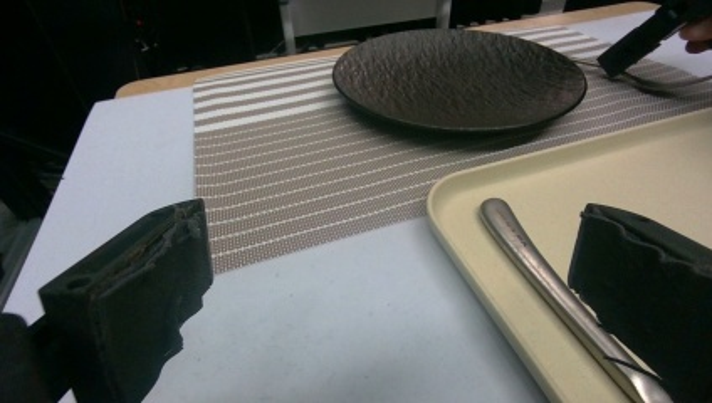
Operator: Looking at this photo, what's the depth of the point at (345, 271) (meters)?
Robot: 0.187
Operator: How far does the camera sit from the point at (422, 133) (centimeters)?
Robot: 27.9
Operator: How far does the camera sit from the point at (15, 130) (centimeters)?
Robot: 105.6
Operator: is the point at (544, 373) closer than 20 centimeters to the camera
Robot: yep
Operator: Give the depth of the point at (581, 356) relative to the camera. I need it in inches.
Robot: 5.7
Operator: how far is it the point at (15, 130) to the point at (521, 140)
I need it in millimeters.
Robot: 1376
